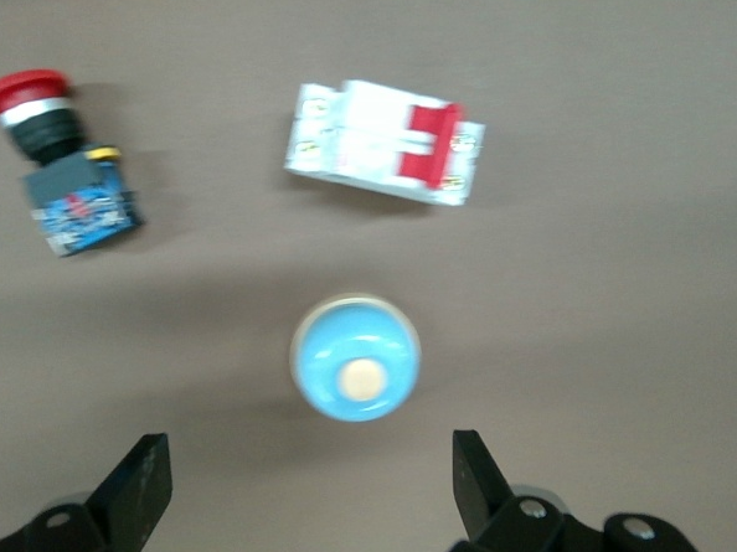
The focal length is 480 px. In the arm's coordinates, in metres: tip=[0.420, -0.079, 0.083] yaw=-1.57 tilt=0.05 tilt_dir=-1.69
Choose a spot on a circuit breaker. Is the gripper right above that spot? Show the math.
Circuit breaker: pixel (386, 142)
Going straight down, the gripper lands at: (311, 377)
Gap right in the picture ~ 0.031 m
Gap up in the picture ~ 0.103 m
Picture right, in the arm's axes = (cos(yaw), sin(yaw)) = (cos(-1.57), sin(-1.57)) = (0.001, -1.000)
Picture up, in the arm's axes = (-sin(yaw), cos(yaw)) = (1.000, 0.001)
Move = gap right * picture right + gap up * picture up = 0.031 * (0.001, -1.000) + 0.103 * (1.000, 0.001) = (0.103, -0.031) m
New position = tip + move = (0.420, -0.079) + (0.103, -0.031) = (0.523, -0.110) m
Distance to move = sqrt(0.103**2 + (-0.031)**2) = 0.108 m
Lined up (within 0.02 m)? 0.108 >= 0.02, so no
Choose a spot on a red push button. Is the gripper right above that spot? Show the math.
Red push button: pixel (53, 151)
Going straight down, the gripper lands at: (311, 377)
Gap right in the picture ~ -0.110 m
Gap up in the picture ~ 0.105 m
Picture right, in the arm's axes = (cos(yaw), sin(yaw)) = (cos(-1.57), sin(-1.57)) = (0.001, -1.000)
Picture up, in the arm's axes = (-sin(yaw), cos(yaw)) = (1.000, 0.001)
Move = gap right * picture right + gap up * picture up = -0.110 * (0.001, -1.000) + 0.105 * (1.000, 0.001) = (0.105, 0.110) m
New position = tip + move = (0.420, -0.079) + (0.105, 0.110) = (0.525, 0.031) m
Distance to move = sqrt(0.105**2 + 0.110**2) = 0.152 m
Lined up (within 0.02 m)? 0.152 >= 0.02, so no
